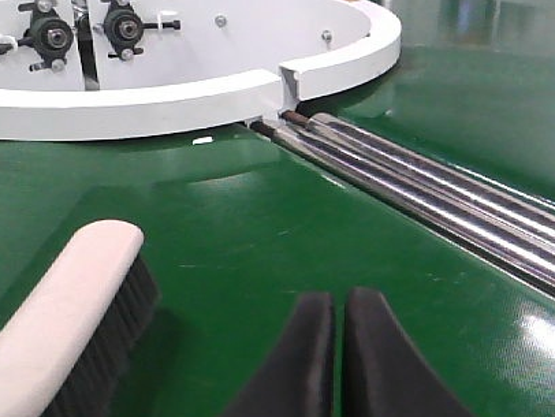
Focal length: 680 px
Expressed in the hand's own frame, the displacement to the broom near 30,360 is 12 centimeters to the left, 9 centimeters down and 12 centimeters forward.
